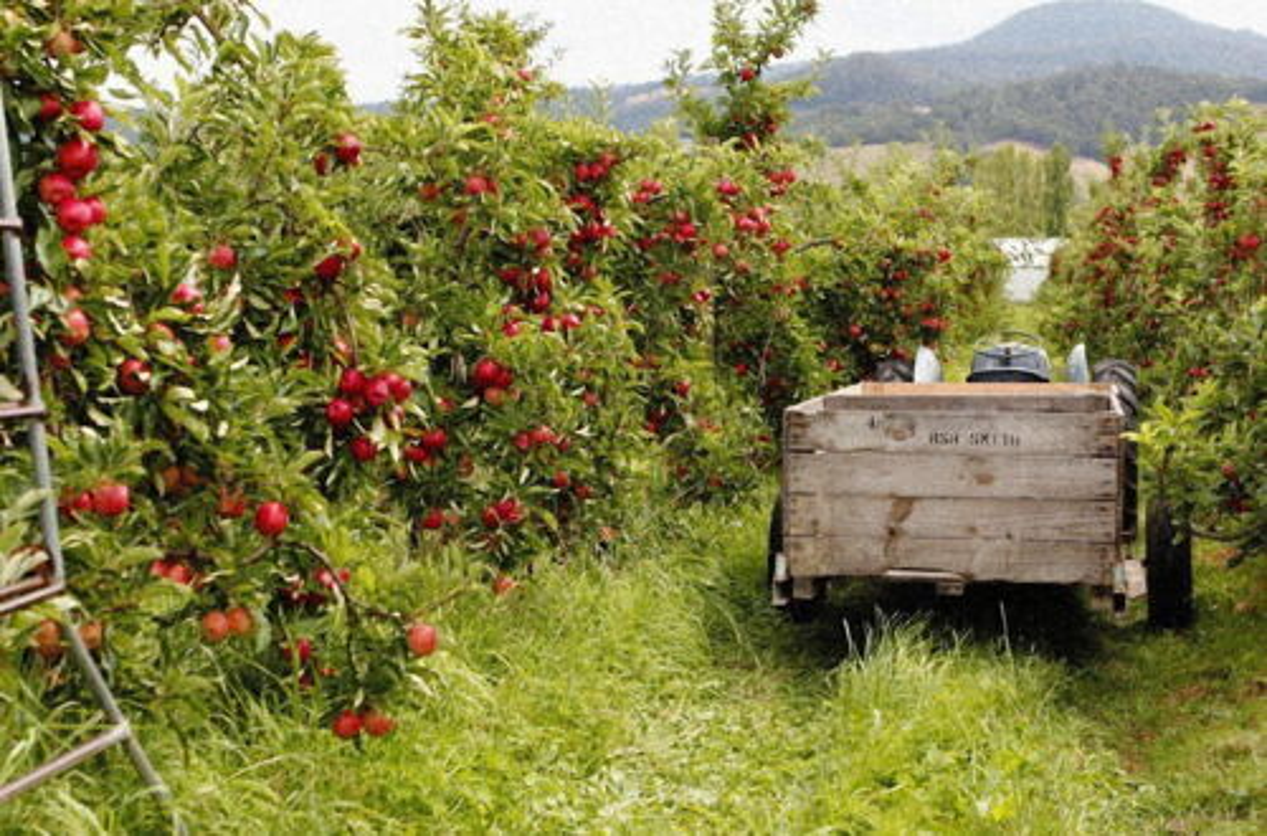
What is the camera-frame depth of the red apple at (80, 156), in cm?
258.0
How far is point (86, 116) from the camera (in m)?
2.58
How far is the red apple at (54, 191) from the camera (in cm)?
254.5
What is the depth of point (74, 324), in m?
2.57
